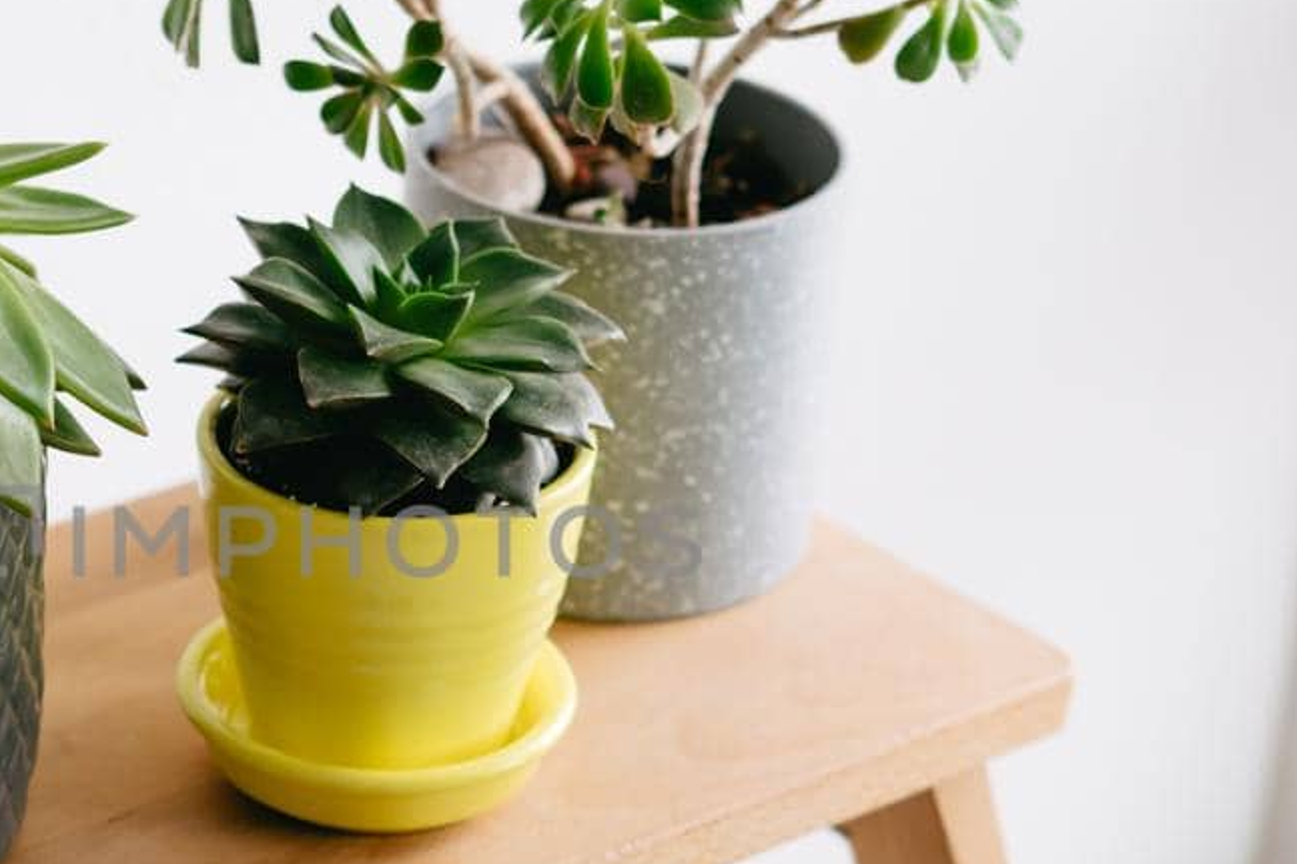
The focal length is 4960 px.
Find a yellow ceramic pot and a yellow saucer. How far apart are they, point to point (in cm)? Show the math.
Yellow ceramic pot: pixel (385, 616), depth ~ 127.6 cm
Yellow saucer: pixel (369, 782), depth ~ 130.4 cm
Offset across the image ~ 4.5 cm
Depth offset = 130.4 - 127.6 = 2.8 cm
Straight-line distance = sqrt(offset across the image**2 + depth offset**2) = sqrt(4.5**2 + 2.8**2) = 5.3 cm
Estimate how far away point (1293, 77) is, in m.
2.00
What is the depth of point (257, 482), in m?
1.28
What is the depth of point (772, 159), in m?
1.44
